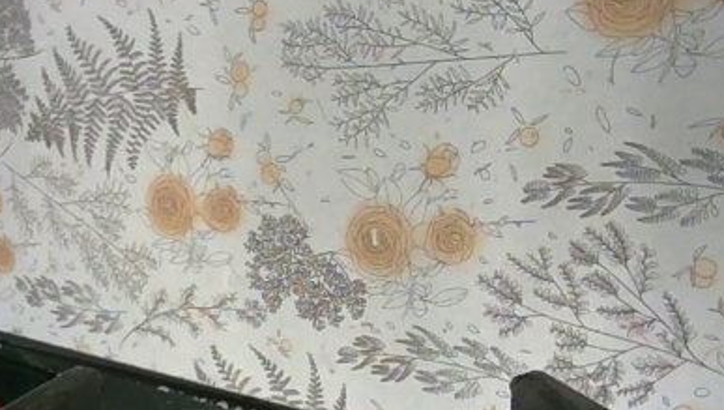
What's the depth to pixel [64, 19]?
Approximately 53.5 cm
need distance pixel [246, 268] to pixel [698, 403]
Approximately 25.7 cm
Guess how far pixel [698, 403] is from the lens.
Approximately 37.4 cm
Measure the straight-line distance from pixel [176, 68] to pixel [122, 304].
Approximately 16.4 cm
i need the depth for pixel [176, 68]
Approximately 49.4 cm
Which is the more faraway one, pixel [221, 238] or pixel [719, 292]?
Pixel [221, 238]
How far from the camera would you say pixel [122, 304] is?
Approximately 53.9 cm
I want to know how far pixel [246, 268] is from the camera.
Approximately 48.6 cm
